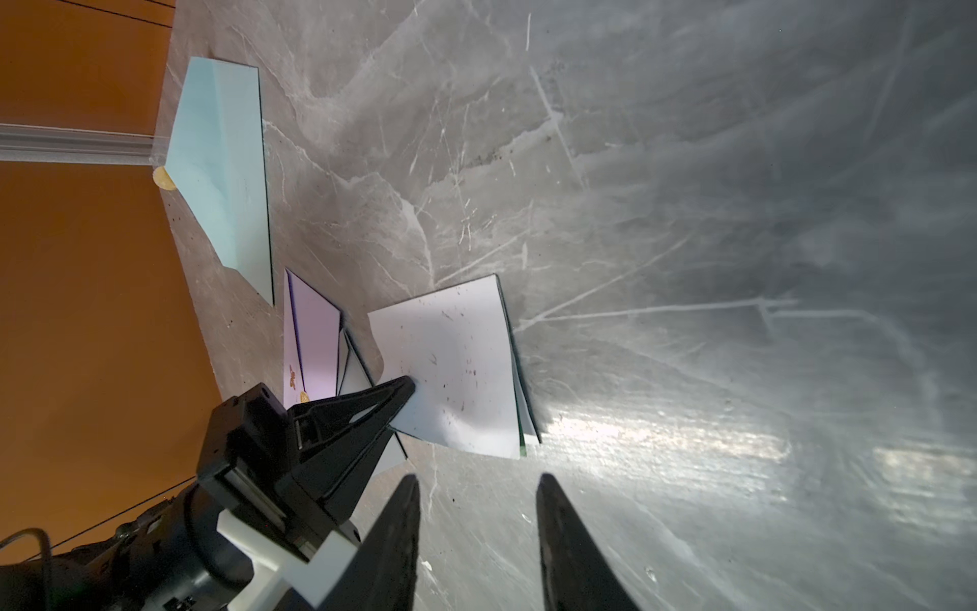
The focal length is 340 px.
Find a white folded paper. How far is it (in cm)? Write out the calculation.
Location: (453, 369)
Endpoints: (430, 293), (470, 451)
Size in the image = √((470 − 430)² + (451 − 293)²) = 163 px
Physical size ≈ 9.6 cm
Distance = focal length × physical size / size in the image = 340 × 9.6 / 163 = 20.0 cm
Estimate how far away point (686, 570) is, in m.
0.14
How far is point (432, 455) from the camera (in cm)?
24.4
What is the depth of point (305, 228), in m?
0.30
